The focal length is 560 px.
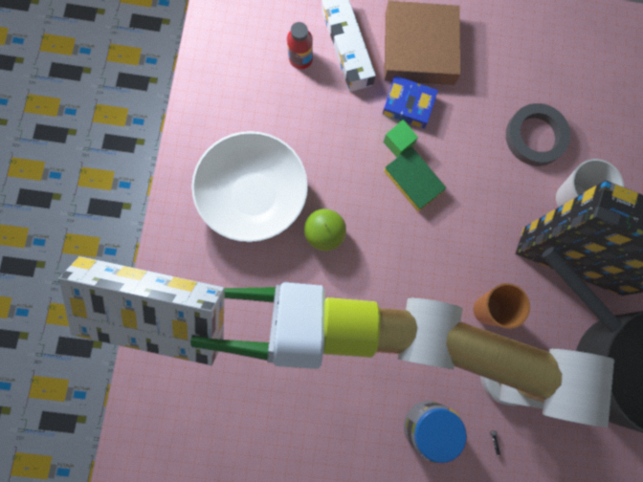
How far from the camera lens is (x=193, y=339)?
639 mm

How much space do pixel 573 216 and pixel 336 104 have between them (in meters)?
0.477

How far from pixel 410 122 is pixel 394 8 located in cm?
21.4

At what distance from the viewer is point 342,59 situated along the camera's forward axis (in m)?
1.015

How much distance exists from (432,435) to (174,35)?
63.96 inches

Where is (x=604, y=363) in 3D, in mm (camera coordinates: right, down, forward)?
(319, 139, 609)

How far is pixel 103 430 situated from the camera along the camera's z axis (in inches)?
36.52

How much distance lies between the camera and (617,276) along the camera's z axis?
2.896ft

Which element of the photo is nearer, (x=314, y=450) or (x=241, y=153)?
(x=314, y=450)

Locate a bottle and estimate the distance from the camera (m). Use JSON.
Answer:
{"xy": [299, 46], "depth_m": 0.976}

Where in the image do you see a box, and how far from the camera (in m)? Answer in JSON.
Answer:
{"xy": [142, 309], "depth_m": 0.643}

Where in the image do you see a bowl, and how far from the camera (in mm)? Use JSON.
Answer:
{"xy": [249, 186], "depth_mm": 1001}

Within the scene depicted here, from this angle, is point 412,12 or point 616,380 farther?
point 412,12

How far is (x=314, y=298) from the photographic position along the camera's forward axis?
0.692 m

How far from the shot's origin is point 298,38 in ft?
3.146

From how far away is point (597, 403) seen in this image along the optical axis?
0.600 metres

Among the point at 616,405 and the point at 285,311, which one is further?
the point at 616,405

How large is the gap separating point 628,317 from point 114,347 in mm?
1436

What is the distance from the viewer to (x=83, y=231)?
180.7cm

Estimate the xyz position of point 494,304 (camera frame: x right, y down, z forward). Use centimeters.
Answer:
(30.4, 11.2, 96.6)
